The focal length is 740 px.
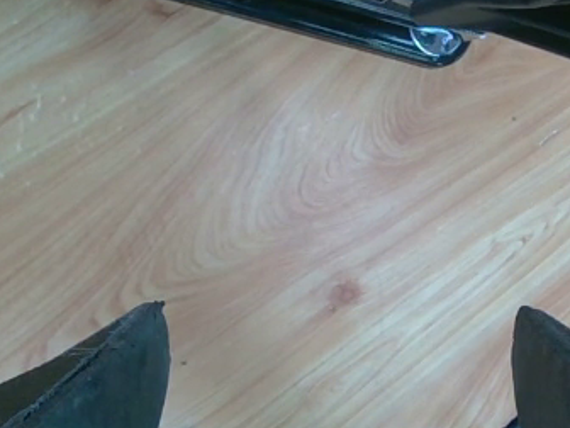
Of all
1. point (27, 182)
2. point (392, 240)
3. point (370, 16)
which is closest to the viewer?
point (27, 182)

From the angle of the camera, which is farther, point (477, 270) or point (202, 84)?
point (477, 270)

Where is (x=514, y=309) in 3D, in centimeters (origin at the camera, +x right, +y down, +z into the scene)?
(11.7, 4.9, 36.3)

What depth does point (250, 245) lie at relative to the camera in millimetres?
310

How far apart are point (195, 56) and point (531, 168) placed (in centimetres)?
17.4

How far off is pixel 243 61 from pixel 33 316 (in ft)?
0.420

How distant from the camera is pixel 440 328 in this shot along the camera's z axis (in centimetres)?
34.8

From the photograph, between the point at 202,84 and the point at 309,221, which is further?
the point at 309,221

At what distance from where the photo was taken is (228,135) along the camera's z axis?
0.988ft

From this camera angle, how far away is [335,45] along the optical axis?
0.313 m

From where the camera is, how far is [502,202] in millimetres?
353

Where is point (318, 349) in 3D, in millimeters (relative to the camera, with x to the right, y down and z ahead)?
(15, 60, 327)

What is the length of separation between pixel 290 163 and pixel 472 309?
0.120 metres

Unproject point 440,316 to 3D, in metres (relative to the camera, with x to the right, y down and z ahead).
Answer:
(0.075, 0.050, 0.348)

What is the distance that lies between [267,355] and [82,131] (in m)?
0.120

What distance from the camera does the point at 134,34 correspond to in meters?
0.285

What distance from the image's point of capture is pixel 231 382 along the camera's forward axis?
314mm

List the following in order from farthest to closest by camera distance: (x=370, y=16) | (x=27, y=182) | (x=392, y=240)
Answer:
(x=392, y=240) → (x=370, y=16) → (x=27, y=182)

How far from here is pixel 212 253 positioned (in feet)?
1.000

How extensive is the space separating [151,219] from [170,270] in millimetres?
22

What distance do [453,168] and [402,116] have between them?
0.121 feet

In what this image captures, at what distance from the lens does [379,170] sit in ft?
1.073

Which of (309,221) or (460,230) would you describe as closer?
(309,221)
